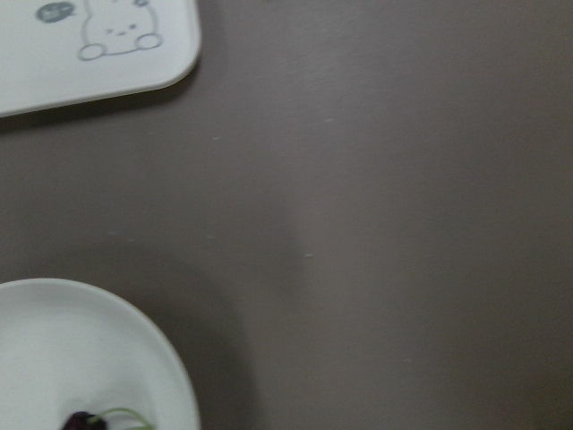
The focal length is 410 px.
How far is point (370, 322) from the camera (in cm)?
26.2
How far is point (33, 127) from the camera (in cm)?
28.7
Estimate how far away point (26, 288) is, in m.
0.243
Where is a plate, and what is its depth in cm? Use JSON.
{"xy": [81, 349], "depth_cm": 25.8}
